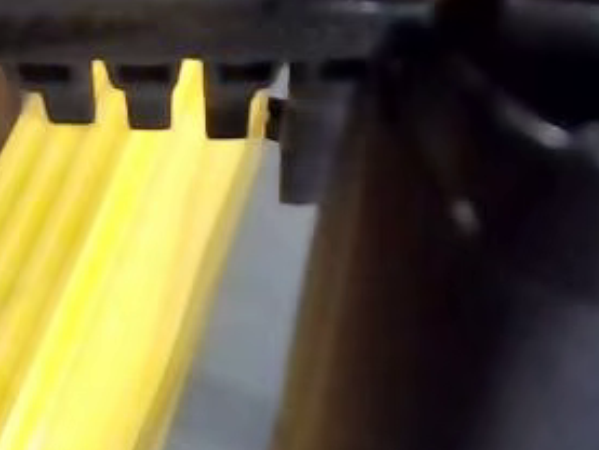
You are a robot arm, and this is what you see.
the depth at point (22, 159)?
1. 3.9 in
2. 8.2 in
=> 2
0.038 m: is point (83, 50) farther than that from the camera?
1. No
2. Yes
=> 2
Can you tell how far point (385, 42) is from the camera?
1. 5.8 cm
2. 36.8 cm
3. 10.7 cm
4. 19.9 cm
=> 1
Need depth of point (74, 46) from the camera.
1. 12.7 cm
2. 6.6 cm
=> 2
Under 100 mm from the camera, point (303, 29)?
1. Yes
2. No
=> 1
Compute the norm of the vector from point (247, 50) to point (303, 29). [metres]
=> 0.011 m
